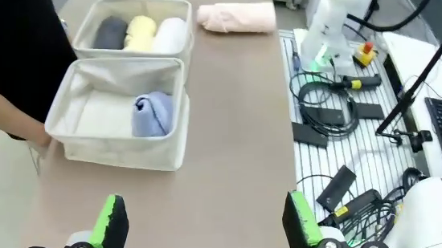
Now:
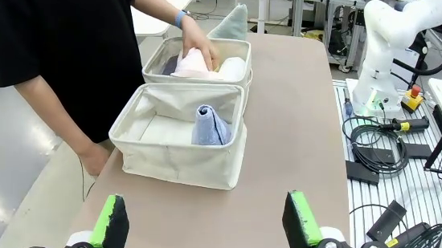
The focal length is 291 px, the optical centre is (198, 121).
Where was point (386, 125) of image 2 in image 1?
[337, 83]
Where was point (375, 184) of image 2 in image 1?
[324, 148]
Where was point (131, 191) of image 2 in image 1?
[79, 177]
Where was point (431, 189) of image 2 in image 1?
[382, 152]
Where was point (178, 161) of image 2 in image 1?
[121, 149]
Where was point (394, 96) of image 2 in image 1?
[345, 52]
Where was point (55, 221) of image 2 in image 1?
[11, 190]
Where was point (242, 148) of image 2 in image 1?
[185, 123]
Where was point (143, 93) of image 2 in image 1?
[76, 70]
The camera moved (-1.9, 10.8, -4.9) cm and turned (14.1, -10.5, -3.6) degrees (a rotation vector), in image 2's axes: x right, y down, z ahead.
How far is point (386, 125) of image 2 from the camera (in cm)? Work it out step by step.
Match in image 1: (337, 83)
Lens distortion: too large to triangulate
Depth ≈ 89.3 cm
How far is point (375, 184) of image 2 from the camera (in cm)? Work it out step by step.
Match in image 1: (324, 148)
Lens distortion: too large to triangulate
Depth ≈ 75.5 cm
